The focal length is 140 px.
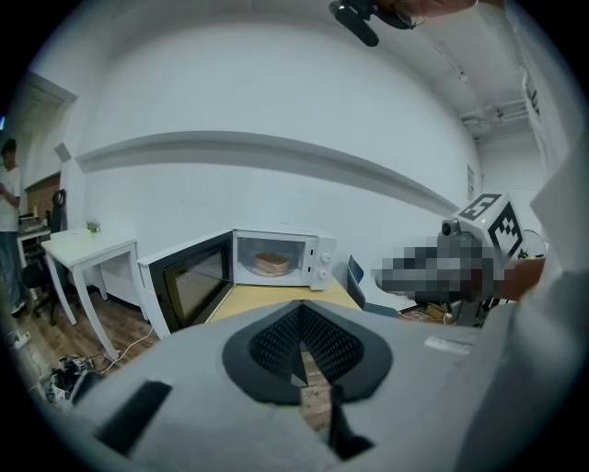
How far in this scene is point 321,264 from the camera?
576mm

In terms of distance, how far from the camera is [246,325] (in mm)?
71

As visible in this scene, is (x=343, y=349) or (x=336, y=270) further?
(x=336, y=270)

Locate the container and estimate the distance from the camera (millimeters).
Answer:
[271,264], 621 millimeters

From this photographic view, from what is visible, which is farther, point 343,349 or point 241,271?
point 241,271

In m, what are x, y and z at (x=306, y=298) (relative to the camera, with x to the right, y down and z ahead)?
(0.040, 0.268, 0.557)

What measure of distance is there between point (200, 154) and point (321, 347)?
1158mm

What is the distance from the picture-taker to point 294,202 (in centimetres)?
92.8

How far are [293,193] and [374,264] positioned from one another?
924 mm

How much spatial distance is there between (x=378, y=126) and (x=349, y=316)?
1.241 m

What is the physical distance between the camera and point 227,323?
7.2 cm

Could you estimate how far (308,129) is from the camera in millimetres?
715

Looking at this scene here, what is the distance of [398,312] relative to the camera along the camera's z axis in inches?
53.83

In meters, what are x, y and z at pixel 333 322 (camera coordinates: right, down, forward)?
(0.022, 0.053, 0.074)

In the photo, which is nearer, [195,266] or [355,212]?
[195,266]

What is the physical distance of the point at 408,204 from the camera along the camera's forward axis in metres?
1.108

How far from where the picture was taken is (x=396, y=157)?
2.779 ft

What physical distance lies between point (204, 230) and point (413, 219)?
1836 millimetres
